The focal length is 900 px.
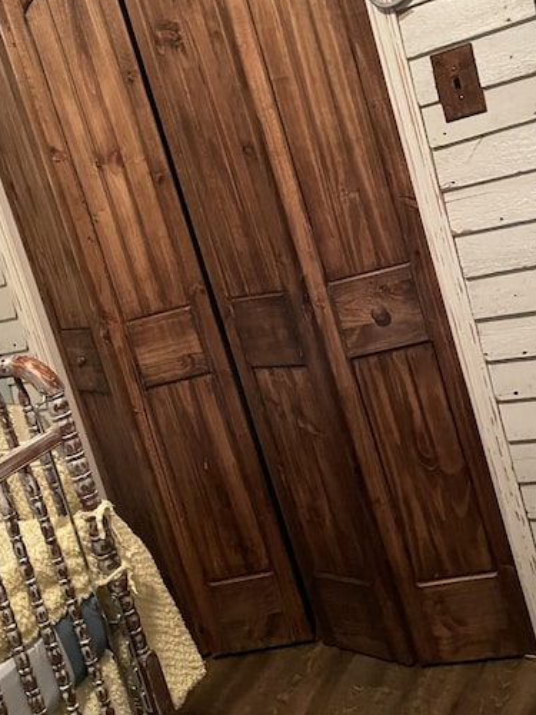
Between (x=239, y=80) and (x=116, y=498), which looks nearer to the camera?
(x=239, y=80)

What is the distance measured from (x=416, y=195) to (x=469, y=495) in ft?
2.42

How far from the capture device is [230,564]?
2587mm

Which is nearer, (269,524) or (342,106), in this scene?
(342,106)

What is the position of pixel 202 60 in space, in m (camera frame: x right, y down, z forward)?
(-0.16, -0.72, 2.14)

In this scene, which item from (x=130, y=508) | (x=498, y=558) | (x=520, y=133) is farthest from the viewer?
(x=130, y=508)

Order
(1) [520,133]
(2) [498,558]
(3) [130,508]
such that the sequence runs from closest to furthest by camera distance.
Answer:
(1) [520,133]
(2) [498,558]
(3) [130,508]

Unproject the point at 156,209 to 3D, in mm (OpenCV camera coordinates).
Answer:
(-294, -390, 2329)

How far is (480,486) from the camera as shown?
86.3 inches

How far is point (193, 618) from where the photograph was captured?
267 cm

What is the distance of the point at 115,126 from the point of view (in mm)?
2295

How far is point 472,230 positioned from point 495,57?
0.36m

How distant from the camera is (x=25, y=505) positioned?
2.07 meters

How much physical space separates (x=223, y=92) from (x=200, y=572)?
4.45 ft

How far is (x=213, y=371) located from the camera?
7.95 ft

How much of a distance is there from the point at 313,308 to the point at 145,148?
61 cm

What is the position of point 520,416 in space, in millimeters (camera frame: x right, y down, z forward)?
(563, 131, 2059)

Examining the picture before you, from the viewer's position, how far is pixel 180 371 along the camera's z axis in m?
2.45

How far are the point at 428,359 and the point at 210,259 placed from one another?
61cm

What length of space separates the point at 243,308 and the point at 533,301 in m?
0.73

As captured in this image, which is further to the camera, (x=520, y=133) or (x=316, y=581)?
(x=316, y=581)

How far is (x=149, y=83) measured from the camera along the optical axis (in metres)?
2.25

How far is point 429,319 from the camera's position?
2098mm
